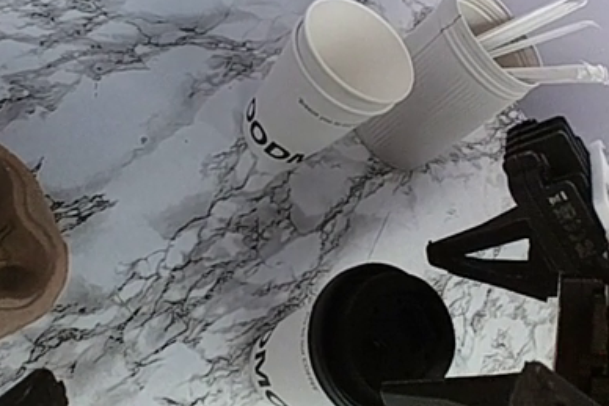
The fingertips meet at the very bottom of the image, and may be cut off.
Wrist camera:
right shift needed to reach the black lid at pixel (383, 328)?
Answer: yes
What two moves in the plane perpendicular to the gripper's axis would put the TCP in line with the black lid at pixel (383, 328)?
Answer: right: 5.0 cm, down: 11.0 cm
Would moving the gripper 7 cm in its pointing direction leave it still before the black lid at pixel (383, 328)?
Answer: yes
